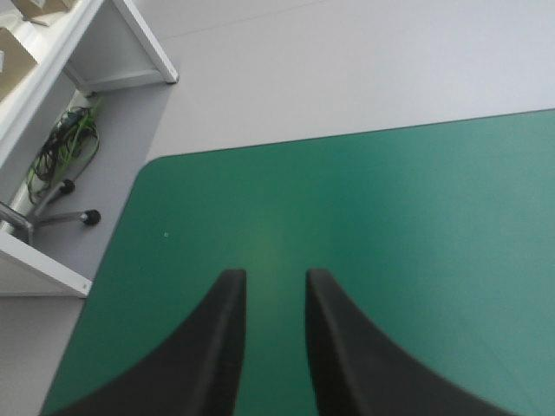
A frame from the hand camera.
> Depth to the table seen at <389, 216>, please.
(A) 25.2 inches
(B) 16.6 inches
(B)
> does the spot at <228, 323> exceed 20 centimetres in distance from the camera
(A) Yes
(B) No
(B)
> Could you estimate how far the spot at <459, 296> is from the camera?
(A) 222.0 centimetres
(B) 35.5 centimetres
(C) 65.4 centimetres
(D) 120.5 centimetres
(B)
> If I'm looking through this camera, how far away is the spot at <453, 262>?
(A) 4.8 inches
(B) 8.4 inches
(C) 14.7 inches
(C)
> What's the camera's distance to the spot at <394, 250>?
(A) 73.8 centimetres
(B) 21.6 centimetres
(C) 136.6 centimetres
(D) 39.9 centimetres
(D)
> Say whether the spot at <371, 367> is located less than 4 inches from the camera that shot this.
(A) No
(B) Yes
(B)
